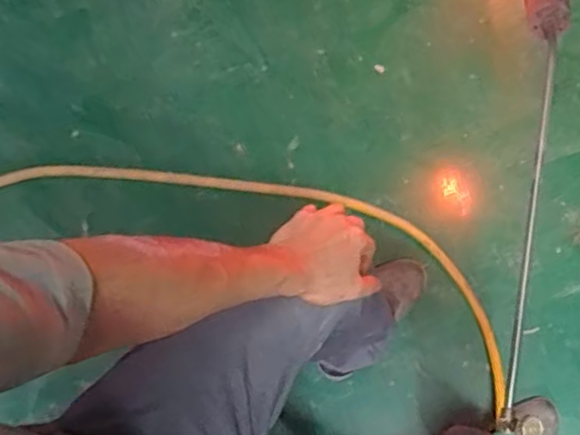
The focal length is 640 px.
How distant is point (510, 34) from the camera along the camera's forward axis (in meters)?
1.247

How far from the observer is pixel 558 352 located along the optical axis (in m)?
1.034

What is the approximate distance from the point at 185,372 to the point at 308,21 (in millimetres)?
920

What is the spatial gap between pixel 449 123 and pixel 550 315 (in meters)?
0.416

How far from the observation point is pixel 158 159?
4.171 feet

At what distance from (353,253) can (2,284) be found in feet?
1.133

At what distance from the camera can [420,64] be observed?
4.152ft

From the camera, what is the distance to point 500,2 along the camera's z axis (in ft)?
4.135

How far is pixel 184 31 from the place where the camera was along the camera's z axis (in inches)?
53.26

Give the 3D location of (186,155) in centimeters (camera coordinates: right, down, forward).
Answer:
(-18.3, -11.2, 126.7)

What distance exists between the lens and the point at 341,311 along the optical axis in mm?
669

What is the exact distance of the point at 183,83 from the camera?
1320 mm

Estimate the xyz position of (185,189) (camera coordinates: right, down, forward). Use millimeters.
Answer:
(-181, -46, 1236)

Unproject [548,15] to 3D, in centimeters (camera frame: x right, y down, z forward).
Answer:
(28.6, -22.3, 68.5)

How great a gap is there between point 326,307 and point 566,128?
766mm

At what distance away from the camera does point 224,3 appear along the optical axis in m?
1.365
